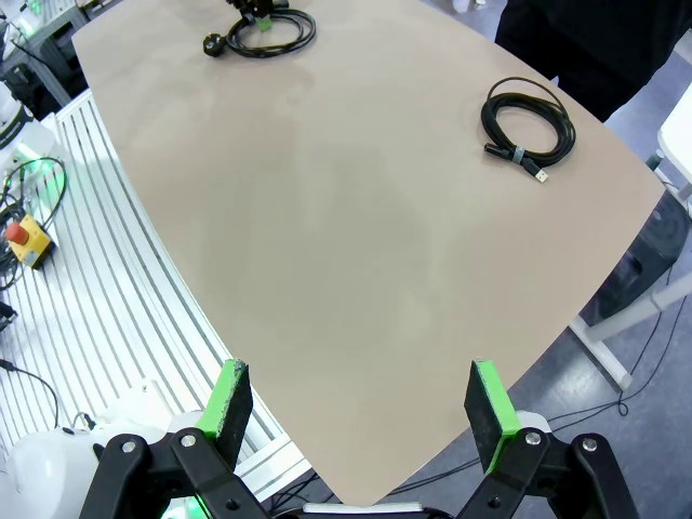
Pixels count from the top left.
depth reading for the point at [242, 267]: 0.429 meters
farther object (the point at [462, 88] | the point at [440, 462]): The point at [440, 462]
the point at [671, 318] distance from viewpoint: 1.204 meters
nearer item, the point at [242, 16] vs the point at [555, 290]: The point at [555, 290]
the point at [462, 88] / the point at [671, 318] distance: 1.439 meters
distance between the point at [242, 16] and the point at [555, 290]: 0.657 meters
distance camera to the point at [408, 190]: 0.451 meters
